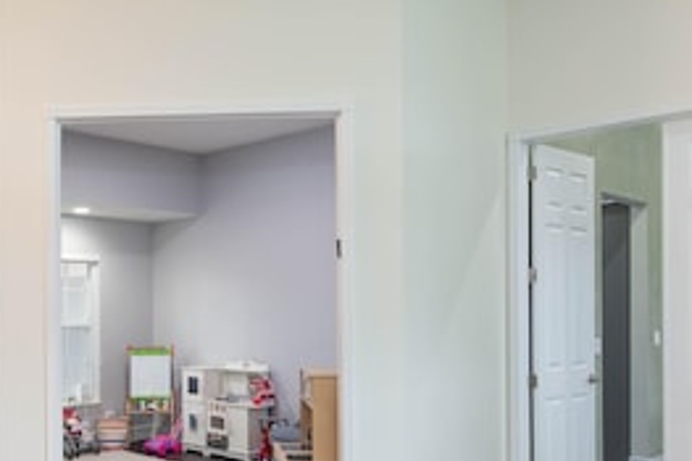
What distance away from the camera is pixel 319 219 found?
7.53 meters

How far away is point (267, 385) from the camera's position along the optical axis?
741cm

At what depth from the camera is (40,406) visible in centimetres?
398

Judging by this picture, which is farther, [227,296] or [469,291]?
[227,296]

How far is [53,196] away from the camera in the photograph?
13.5 ft

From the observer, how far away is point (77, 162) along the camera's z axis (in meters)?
7.47

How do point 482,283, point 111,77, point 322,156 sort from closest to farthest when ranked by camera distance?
1. point 111,77
2. point 482,283
3. point 322,156

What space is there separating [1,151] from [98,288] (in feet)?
14.5

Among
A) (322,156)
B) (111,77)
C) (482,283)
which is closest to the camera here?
(111,77)

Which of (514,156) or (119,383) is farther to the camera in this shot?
(119,383)

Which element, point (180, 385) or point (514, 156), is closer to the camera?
point (514, 156)

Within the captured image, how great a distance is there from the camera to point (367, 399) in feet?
14.0

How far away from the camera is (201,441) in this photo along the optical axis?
763cm

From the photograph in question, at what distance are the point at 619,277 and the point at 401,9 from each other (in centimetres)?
365

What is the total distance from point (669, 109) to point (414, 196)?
1394 millimetres

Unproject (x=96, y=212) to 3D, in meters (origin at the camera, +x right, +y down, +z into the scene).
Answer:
(-2.49, -0.20, 7.87)

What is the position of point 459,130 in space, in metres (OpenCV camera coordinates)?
(0.59, -0.54, 4.91)

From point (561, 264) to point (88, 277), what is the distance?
487cm

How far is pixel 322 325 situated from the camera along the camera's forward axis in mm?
7410

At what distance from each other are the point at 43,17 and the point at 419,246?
2.34 m

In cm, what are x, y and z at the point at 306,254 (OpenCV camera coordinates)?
(-39, 23, 761)

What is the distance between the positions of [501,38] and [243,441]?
13.2 feet

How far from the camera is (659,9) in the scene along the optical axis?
491 cm
